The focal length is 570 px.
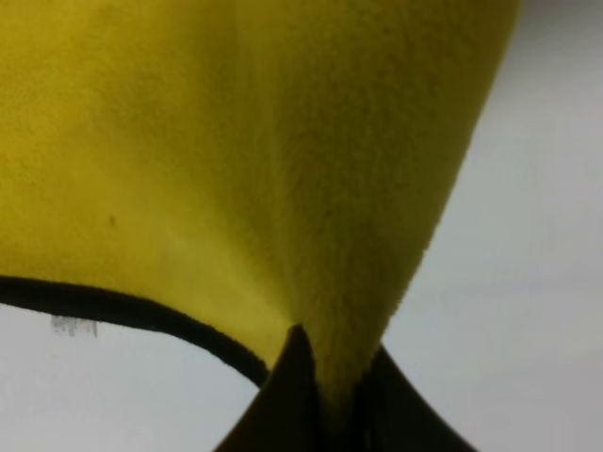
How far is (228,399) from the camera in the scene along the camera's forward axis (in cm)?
26.8

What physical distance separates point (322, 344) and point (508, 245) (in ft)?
0.485

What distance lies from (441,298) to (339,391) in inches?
5.81

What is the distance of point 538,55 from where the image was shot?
0.204 m

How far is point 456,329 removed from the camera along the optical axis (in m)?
0.245

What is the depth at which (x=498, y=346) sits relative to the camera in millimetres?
246

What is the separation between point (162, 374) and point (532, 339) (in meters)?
0.165

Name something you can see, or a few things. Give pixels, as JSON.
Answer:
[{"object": "towel", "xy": [123, 309]}]

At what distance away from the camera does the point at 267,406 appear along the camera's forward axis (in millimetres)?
91

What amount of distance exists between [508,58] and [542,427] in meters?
0.161

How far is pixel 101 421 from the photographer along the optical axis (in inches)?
10.81

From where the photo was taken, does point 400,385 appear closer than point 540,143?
Yes

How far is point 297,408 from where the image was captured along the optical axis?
3.56 inches

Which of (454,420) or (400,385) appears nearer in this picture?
(400,385)

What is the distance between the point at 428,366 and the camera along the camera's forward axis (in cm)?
25.3

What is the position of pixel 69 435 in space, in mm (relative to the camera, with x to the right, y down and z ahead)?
(-114, 99, 278)

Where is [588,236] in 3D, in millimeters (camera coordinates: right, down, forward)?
(111, 3, 226)
